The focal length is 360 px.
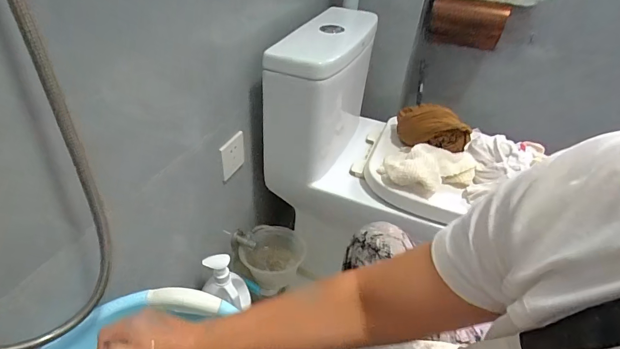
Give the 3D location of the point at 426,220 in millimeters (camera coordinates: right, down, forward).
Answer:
(246, 99, 795)

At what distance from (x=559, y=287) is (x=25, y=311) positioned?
53.4 centimetres

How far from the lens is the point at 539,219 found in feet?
0.79

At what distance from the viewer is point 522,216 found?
0.25 meters

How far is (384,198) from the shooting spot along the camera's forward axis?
0.82 m

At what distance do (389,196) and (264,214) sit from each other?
0.36m

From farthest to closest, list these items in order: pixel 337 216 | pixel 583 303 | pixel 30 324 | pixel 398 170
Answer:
pixel 337 216 > pixel 398 170 > pixel 30 324 > pixel 583 303

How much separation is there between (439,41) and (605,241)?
1020 mm

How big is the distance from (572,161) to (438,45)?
3.198ft

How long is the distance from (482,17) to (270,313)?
1055 millimetres

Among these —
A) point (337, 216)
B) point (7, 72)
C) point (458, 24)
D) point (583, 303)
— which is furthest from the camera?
point (458, 24)

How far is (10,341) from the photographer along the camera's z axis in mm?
387

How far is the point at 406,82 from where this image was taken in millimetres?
1273

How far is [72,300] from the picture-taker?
1.460 ft

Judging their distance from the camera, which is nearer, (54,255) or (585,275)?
(585,275)

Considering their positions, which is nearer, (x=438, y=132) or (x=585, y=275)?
(x=585, y=275)

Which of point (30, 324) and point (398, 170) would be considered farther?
point (398, 170)

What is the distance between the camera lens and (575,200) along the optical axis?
0.753 ft

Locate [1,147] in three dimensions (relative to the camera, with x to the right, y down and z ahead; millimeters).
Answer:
(-318, -28, 335)

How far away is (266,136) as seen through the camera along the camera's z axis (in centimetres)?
88.2

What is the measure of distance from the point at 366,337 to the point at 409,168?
1.522ft

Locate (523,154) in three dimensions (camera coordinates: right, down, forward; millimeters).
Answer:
(441, -42, 799)

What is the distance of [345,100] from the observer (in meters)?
1.02
